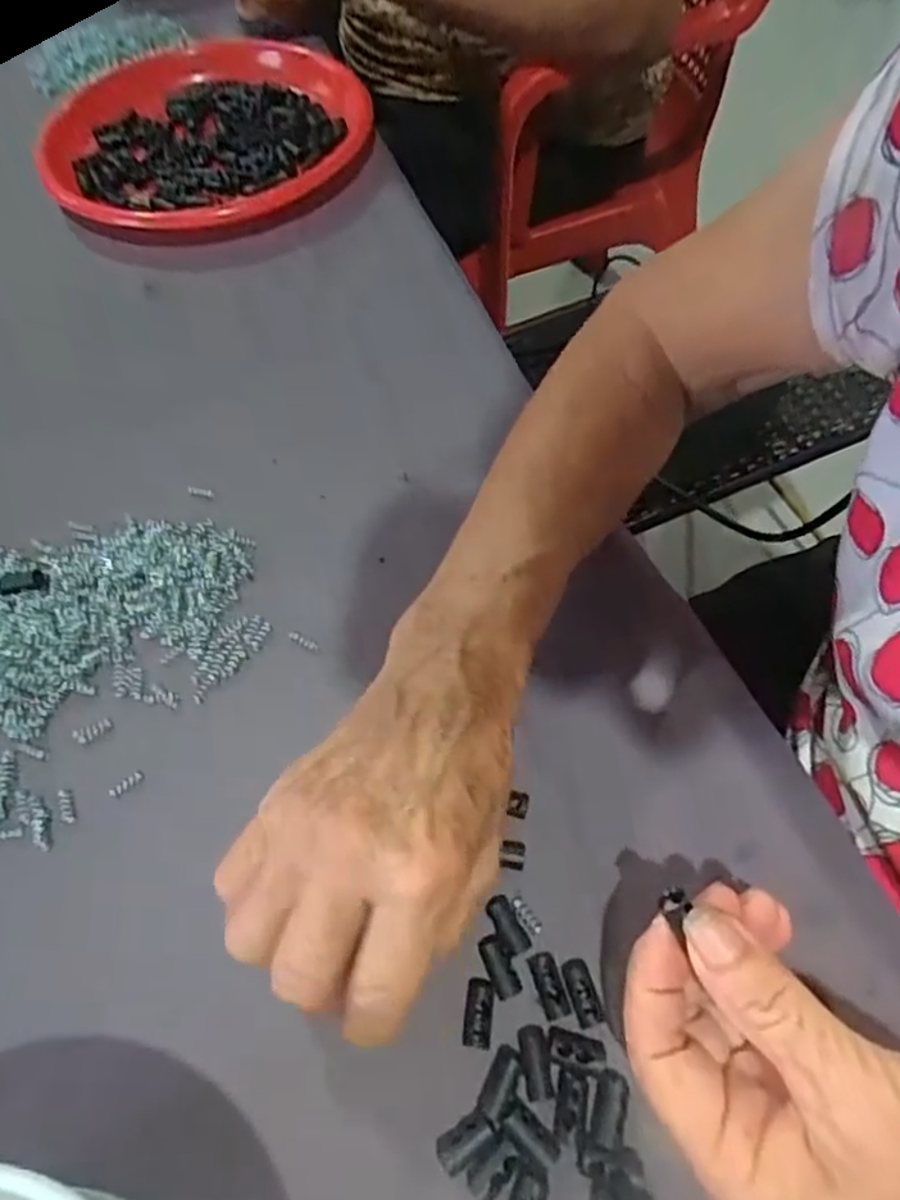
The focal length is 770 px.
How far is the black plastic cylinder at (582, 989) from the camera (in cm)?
26.1
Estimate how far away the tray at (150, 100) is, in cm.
54.5
